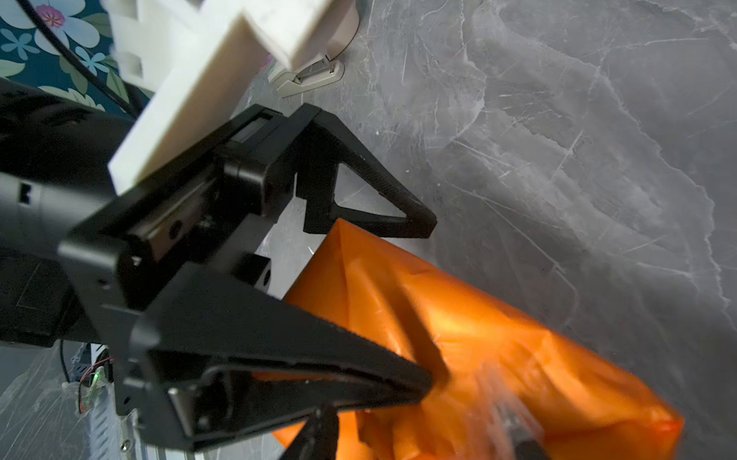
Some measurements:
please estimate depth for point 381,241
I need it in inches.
5.3
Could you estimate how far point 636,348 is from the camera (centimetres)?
17.0
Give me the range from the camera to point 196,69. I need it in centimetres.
8.8
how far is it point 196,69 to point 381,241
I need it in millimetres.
82
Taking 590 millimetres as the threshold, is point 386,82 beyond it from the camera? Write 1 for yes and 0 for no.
0
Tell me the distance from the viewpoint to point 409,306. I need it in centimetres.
11.5
